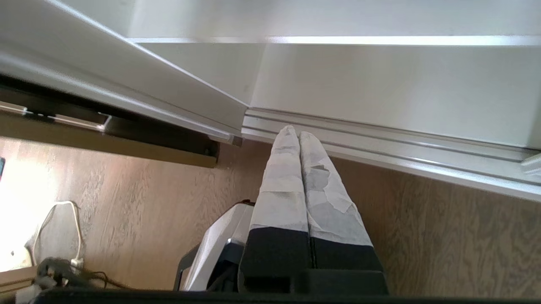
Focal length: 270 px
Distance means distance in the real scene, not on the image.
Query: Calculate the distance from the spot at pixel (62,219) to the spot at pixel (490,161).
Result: My estimate is 2050 millimetres.
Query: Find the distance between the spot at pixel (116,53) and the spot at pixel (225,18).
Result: Best guess: 268 millimetres.
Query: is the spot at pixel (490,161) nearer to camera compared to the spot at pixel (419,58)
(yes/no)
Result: yes
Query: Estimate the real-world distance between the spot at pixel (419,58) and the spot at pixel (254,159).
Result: I'd say 605 millimetres.
